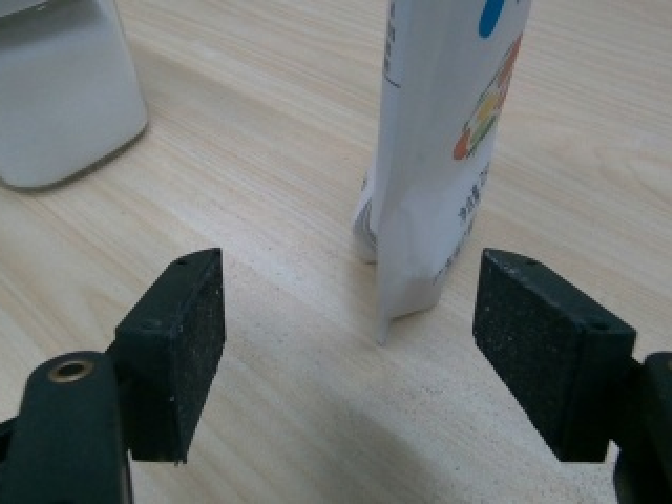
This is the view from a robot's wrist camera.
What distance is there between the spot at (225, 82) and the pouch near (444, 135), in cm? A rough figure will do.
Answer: 17 cm
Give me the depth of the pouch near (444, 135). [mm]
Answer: 102 mm
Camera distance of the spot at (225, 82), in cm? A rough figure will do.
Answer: 23 cm
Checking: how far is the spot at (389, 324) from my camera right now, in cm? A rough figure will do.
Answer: 15 cm
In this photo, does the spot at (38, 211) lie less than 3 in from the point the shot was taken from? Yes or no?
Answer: No
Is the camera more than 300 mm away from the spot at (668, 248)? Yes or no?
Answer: No
